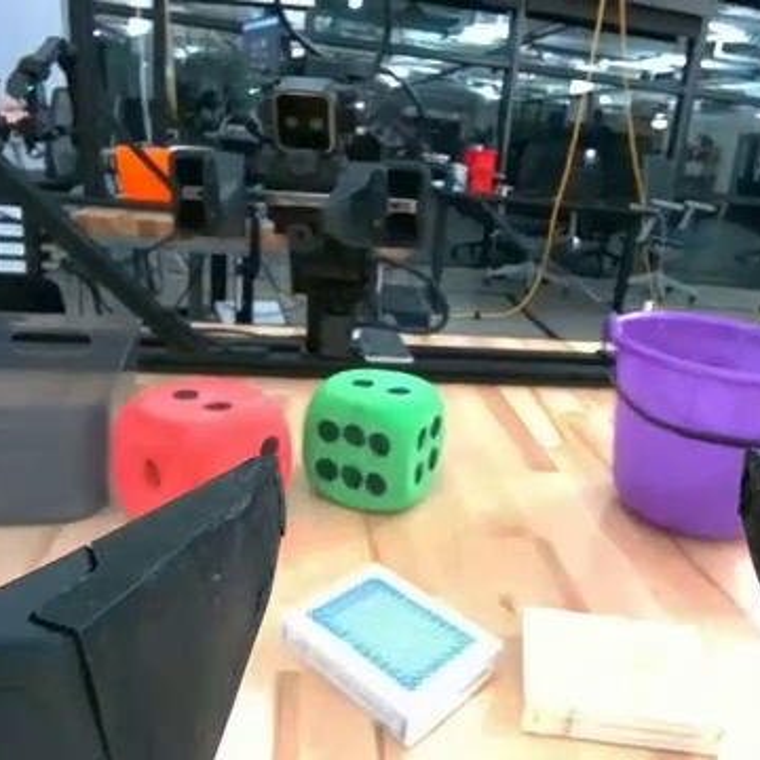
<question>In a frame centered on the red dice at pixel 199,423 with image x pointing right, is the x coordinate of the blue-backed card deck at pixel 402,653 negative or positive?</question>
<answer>positive</answer>
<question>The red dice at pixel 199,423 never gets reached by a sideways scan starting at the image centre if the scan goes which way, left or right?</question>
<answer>right</answer>
